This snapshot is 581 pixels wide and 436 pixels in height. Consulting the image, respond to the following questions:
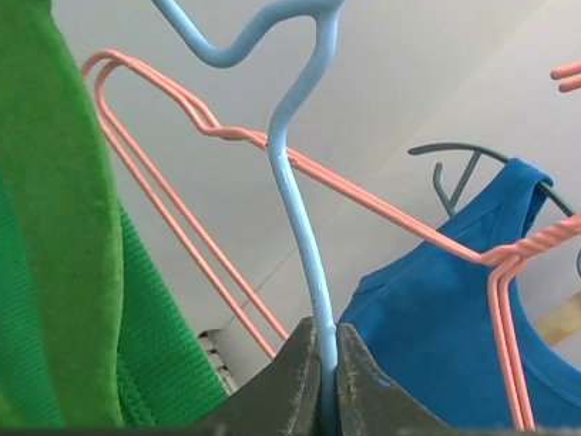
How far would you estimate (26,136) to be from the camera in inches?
3.76

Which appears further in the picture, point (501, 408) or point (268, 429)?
point (501, 408)

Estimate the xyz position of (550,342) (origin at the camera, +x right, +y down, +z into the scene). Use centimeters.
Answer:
(21.5, 10.2, 43.9)

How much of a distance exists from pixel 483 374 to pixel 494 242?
10.9 cm

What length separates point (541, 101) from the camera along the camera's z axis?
0.591 metres

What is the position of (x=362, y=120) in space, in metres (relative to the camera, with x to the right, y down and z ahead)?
(0.081, -0.107, 0.626)

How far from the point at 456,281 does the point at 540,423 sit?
0.131 metres

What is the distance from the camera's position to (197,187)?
55.7 centimetres

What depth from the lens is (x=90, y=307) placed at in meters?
0.099

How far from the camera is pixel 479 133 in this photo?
0.630 m

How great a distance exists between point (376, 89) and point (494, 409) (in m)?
0.346

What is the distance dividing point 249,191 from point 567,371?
0.364 metres

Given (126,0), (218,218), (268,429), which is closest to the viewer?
(268,429)

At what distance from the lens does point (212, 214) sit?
1.999ft

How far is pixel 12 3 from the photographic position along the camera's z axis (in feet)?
0.301

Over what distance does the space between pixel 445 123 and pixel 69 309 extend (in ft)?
2.015

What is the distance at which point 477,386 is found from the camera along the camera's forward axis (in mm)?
433

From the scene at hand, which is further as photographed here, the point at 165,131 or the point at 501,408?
the point at 165,131

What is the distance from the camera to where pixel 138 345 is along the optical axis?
0.136m

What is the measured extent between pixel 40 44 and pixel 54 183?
21mm

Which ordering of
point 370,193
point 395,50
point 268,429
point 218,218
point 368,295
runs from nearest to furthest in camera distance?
point 268,429 < point 368,295 < point 395,50 < point 218,218 < point 370,193

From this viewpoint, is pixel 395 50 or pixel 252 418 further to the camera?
pixel 395 50

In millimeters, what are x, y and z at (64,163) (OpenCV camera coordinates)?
(-36, -9, 94)
